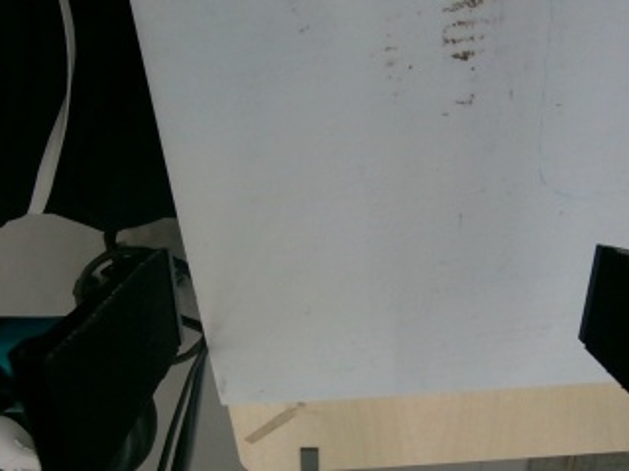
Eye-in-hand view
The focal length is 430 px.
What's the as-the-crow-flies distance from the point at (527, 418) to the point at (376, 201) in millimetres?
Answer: 309 millimeters
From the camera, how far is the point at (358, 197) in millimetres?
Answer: 352 millimeters
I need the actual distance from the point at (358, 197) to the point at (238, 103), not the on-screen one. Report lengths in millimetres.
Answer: 119 millimeters
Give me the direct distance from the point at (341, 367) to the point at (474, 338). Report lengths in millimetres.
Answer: 131 millimeters
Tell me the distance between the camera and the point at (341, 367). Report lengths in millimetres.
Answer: 417 millimeters
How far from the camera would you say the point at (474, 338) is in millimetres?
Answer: 398 millimeters
